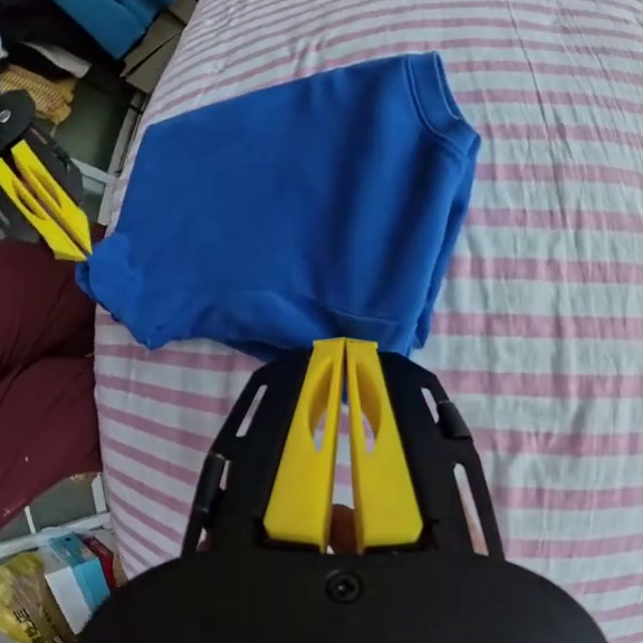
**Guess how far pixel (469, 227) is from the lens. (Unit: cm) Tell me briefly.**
The depth is 28.2 cm.

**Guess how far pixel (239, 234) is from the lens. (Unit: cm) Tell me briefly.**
The depth is 36.7 cm.

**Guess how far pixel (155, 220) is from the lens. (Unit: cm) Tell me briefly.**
The depth is 43.9 cm.

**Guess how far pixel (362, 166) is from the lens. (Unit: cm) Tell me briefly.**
The depth is 30.0 cm.

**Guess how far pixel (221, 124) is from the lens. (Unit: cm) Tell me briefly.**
The depth is 41.3 cm.

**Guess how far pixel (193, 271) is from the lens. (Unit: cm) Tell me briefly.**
The depth is 38.8 cm.

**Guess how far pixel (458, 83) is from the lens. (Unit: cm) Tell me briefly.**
Approximately 29.7 cm.

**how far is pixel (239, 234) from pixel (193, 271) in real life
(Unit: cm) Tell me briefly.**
My estimate is 8.0 cm.

